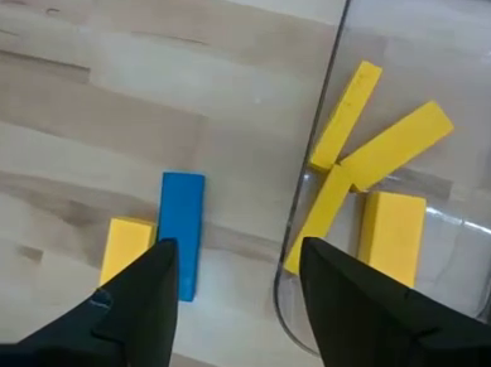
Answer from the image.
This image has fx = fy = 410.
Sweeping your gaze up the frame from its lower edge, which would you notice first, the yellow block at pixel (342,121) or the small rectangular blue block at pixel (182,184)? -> The small rectangular blue block
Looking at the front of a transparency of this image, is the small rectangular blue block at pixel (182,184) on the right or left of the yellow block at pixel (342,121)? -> Left
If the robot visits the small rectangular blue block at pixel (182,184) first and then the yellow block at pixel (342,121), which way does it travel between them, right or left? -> Right
